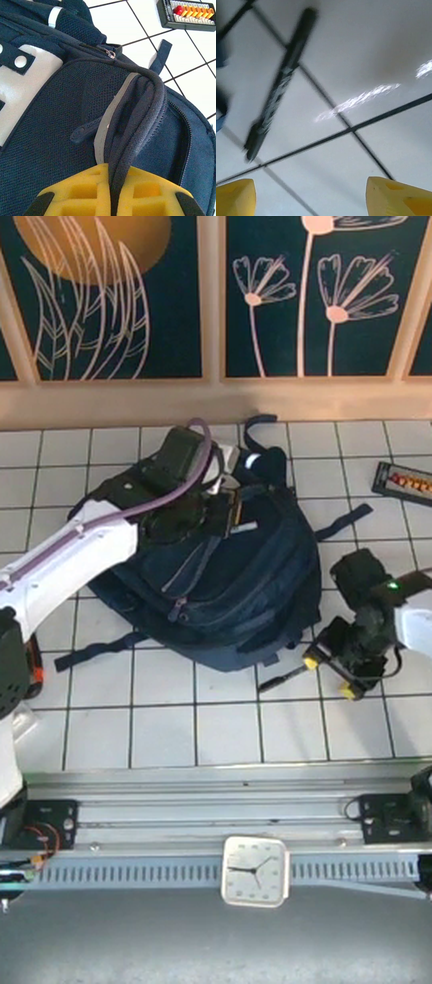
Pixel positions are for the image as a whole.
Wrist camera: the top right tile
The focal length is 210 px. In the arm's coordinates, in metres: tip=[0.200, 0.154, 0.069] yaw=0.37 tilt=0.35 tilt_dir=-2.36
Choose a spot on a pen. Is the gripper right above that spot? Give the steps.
Pen: at (277, 91)
Going straight down, the gripper lands at: (337, 113)
Offset right in the picture ≈ -0.038 m
Offset up in the picture ≈ 0.015 m
Picture right, in the arm's axes = (cos(yaw), sin(yaw)) = (cos(0.37), sin(0.37)) = (0.932, 0.362)
Picture up, in the arm's axes = (-sin(yaw), cos(yaw)) = (-0.362, 0.932)
Move = offset right × picture right + offset up × picture up = -0.038 × (0.932, 0.362) + 0.015 × (-0.362, 0.932) = (-0.041, 0.000) m
Target = tip + move = (0.200, 0.154) + (-0.041, 0.000) = (0.159, 0.154) m
Length of the move = √((-0.041)² + 0.000²) = 0.041 m
Lined up (within 0.02 m)? 0.041 ≥ 0.02, so no
